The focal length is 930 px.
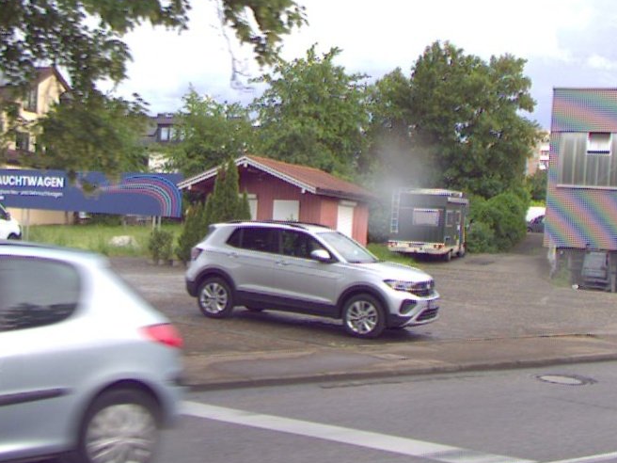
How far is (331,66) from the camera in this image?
206 feet

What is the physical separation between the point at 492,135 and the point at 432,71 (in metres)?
5.93

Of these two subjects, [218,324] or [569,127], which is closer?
[218,324]

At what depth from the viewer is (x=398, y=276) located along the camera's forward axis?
14.3 m

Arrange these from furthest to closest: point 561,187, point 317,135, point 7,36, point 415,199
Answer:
point 317,135 > point 561,187 > point 415,199 > point 7,36

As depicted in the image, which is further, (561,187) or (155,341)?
(561,187)

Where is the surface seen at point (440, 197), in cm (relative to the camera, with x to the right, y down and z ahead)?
(525, -133, 3874)

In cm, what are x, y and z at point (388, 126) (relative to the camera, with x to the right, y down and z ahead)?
(540, -699, 6582)

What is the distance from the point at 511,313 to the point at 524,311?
1.80 ft

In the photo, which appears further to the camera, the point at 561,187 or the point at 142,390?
the point at 561,187

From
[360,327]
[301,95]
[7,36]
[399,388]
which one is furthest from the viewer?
[301,95]

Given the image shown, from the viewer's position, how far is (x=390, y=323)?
49.7 feet

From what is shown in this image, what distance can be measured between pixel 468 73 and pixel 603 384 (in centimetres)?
5431

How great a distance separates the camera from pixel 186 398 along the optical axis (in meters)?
5.81

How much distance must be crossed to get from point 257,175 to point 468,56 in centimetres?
3989

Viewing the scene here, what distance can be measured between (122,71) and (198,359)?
5.73 metres

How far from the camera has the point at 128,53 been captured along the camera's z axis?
10634 millimetres

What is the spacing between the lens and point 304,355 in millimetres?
10606

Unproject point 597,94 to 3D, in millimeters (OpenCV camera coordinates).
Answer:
(12855, -5917, 43842)

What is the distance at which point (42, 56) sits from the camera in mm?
13466

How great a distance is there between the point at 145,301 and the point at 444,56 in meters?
63.3

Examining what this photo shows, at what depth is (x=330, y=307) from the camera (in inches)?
564

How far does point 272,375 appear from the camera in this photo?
377 inches
